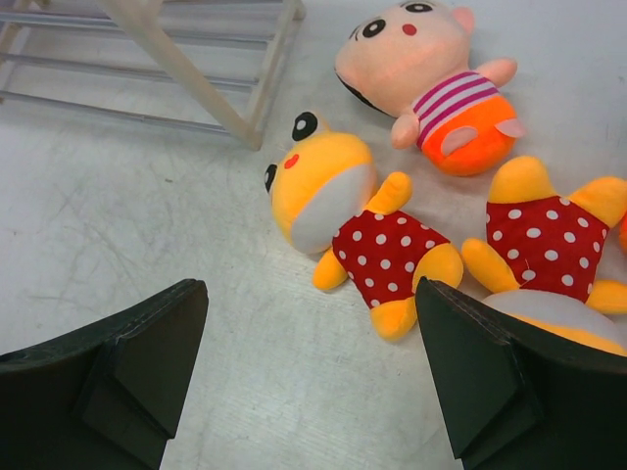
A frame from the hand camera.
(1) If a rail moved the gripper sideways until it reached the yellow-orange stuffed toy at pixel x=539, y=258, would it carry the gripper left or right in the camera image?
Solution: right
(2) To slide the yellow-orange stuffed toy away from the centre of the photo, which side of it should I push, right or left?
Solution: left
